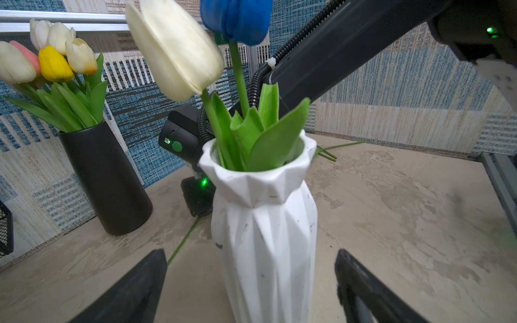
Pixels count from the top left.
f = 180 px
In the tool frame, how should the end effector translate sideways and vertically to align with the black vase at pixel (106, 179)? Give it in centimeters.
26.0 cm to the left / 10.0 cm down
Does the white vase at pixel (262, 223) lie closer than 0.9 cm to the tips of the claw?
no
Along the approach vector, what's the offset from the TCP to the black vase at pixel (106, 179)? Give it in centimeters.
22.6 cm
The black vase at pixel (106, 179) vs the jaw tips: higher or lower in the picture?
higher
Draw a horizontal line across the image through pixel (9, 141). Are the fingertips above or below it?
below
